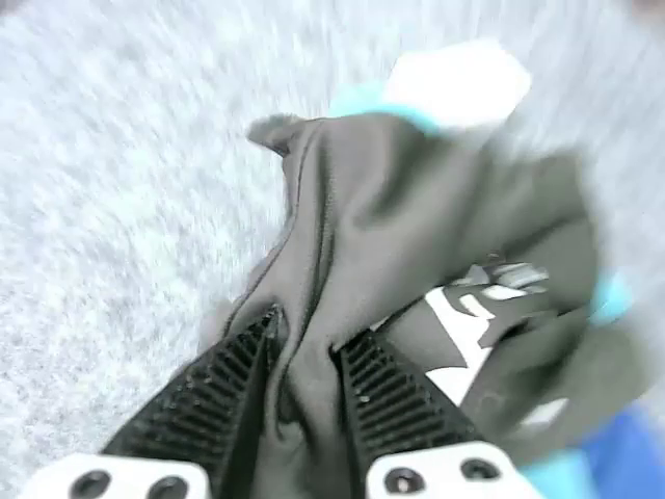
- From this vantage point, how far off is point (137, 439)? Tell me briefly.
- 0.083 m from the camera.
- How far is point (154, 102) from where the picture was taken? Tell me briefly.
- About 0.279 m from the camera.
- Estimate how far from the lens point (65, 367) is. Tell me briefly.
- 0.244 m or so.
